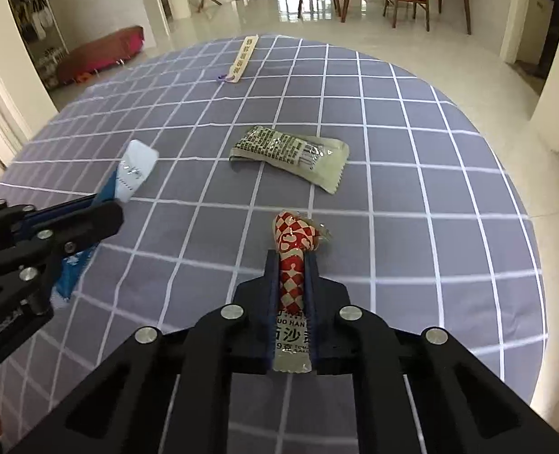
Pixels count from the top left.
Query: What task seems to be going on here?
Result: Picking up wrappers from a table
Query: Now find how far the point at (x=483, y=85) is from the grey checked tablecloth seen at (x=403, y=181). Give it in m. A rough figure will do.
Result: 1.95
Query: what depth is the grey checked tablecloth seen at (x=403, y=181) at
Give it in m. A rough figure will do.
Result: 0.15
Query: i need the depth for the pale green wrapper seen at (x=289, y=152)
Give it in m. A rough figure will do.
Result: 0.16
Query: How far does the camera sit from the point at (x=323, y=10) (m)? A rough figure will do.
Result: 2.32
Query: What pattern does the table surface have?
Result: It has a grid of pale lines on a grey background.
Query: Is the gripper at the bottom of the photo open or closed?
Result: The gripper looks mostly closed, with its jaws on either side of a narrow wrapper.
